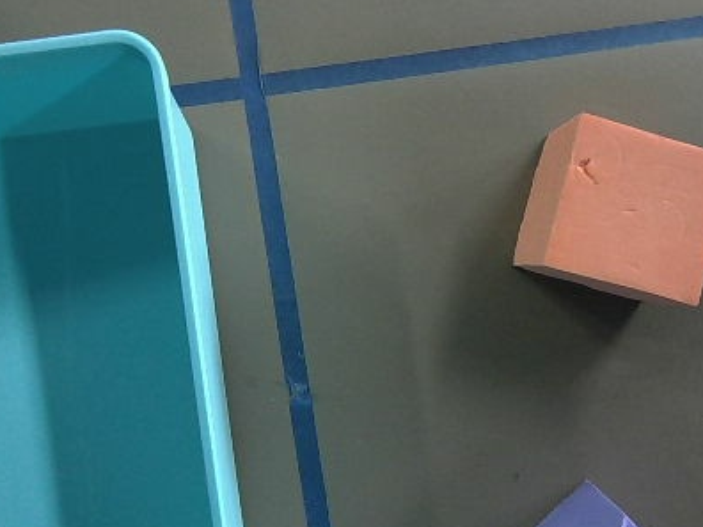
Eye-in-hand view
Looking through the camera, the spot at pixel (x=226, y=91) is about 36.3cm away.
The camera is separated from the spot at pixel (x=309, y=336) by 36.6cm.
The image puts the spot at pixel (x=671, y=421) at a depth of 37.0cm.
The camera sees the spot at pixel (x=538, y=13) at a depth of 36.6cm.
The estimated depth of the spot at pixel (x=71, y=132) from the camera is 36.1cm.
